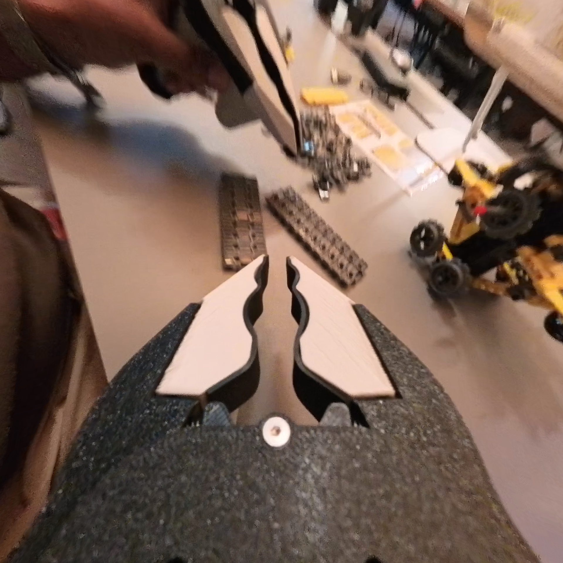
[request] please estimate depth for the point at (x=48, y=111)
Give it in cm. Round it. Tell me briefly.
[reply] Measured from the camera, the point at (x=48, y=111) is 22cm away.
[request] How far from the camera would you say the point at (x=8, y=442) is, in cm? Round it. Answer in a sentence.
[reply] In camera coordinates, the point at (x=8, y=442) has a depth of 16cm.
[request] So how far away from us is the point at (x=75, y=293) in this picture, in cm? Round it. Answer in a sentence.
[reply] The range from the camera to the point at (x=75, y=293) is 24cm.
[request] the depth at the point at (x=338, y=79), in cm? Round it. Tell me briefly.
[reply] The point at (x=338, y=79) sits 42cm from the camera.
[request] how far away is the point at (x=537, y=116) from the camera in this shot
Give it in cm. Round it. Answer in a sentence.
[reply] In camera coordinates, the point at (x=537, y=116) has a depth of 258cm.
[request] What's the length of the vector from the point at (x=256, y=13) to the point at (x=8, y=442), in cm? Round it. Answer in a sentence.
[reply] The vector from the point at (x=256, y=13) to the point at (x=8, y=442) has a length of 36cm.
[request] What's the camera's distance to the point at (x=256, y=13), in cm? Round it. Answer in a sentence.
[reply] By my estimate, the point at (x=256, y=13) is 18cm from the camera.
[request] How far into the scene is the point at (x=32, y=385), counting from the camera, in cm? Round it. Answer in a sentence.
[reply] The distance between the lens and the point at (x=32, y=385) is 17cm.
